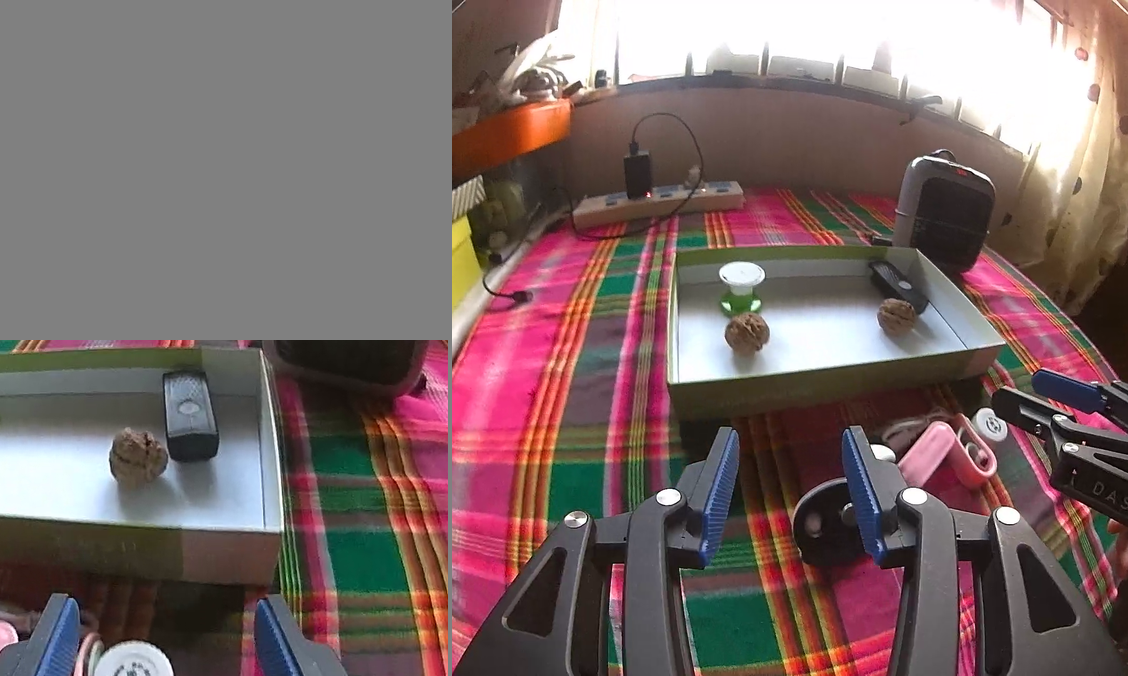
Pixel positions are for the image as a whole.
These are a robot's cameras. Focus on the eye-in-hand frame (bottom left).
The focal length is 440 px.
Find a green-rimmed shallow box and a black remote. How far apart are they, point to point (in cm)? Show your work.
Green-rimmed shallow box: at (52, 545), depth ~ 17.4 cm
Black remote: at (189, 414), depth ~ 23.0 cm
Difference in the image plane ~ 8.6 cm
Depth difference = 23.0 - 17.4 = 5.6 cm
Straight-line distance = sqrt(difference in the image plane**2 + depth difference**2) = sqrt(8.6**2 + 5.6**2) = 10.3 cm
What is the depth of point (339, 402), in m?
0.27
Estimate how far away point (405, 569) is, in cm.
17.8
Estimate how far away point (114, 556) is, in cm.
17.4
